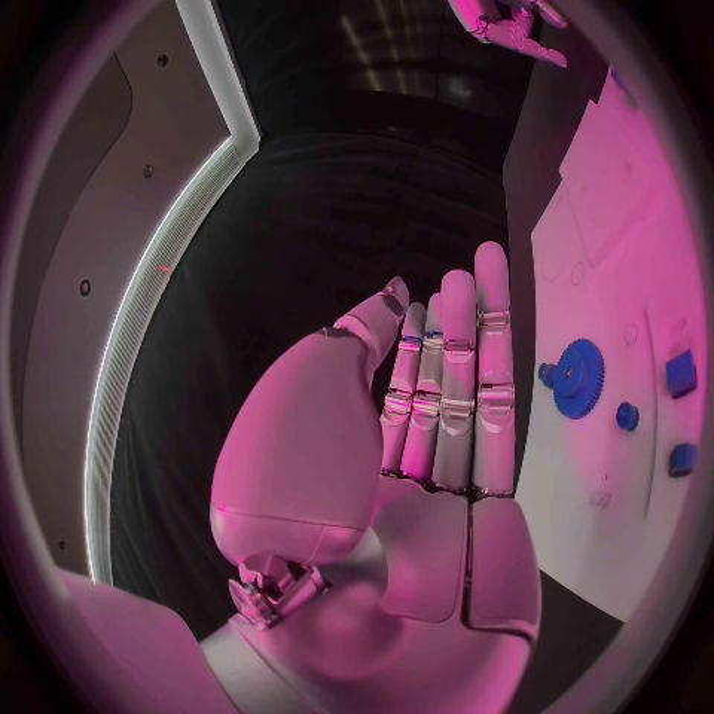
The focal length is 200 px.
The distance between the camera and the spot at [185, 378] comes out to 26 inches.
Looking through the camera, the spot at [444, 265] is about 25 inches away.
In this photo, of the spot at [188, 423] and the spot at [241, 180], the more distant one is the spot at [241, 180].
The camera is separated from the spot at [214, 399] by 25 inches.
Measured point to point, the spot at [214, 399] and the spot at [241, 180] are 44 inches apart.
